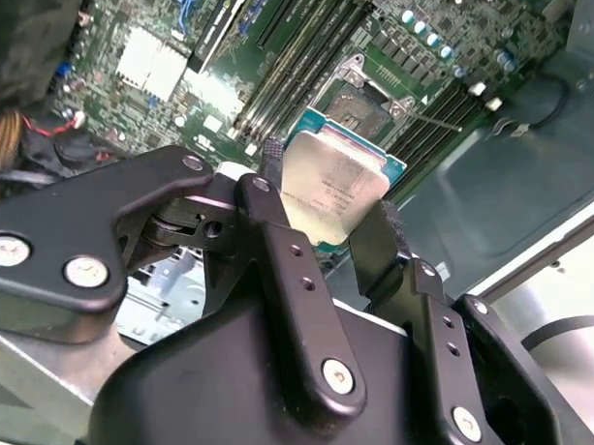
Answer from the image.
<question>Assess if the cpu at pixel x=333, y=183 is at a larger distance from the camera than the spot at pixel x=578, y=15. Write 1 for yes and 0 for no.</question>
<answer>0</answer>
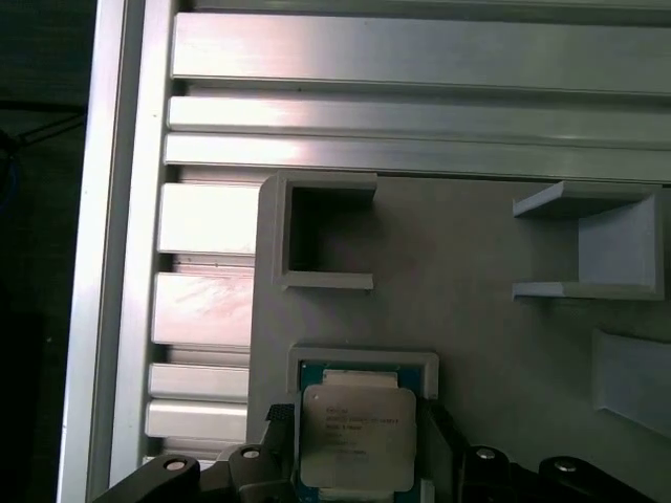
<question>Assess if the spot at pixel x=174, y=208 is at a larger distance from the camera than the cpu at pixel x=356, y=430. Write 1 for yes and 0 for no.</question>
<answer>1</answer>
